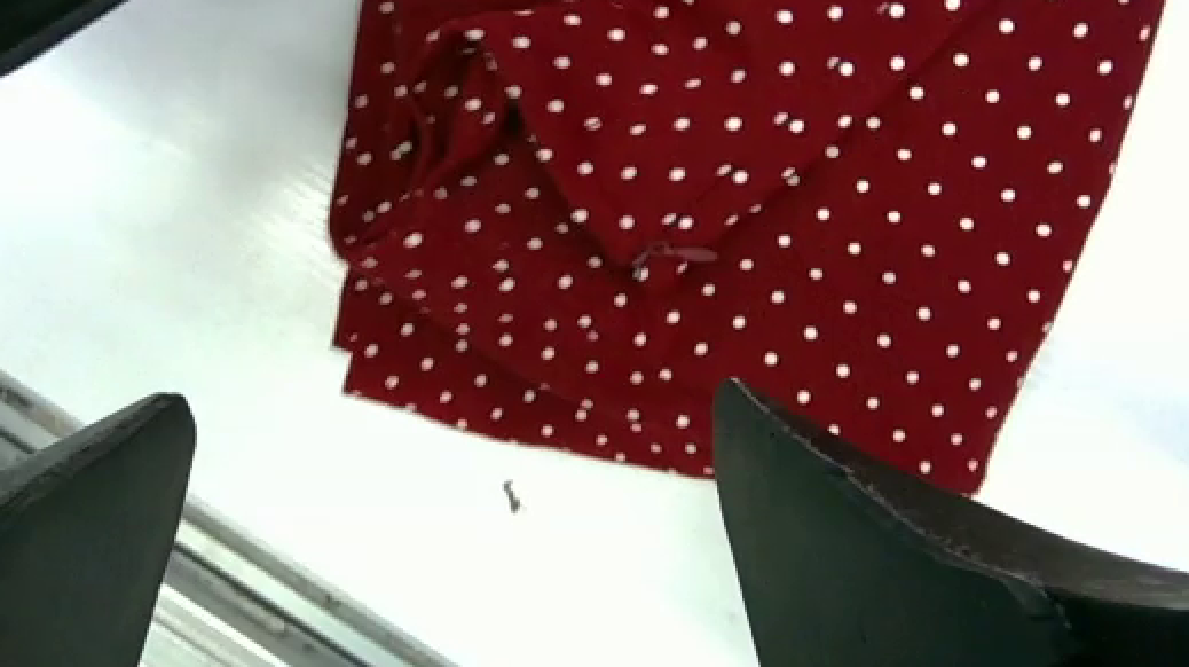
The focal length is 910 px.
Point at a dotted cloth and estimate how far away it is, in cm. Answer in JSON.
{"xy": [754, 35], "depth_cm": 23.7}
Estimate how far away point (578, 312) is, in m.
0.27
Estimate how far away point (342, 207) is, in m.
0.29
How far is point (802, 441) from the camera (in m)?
0.11
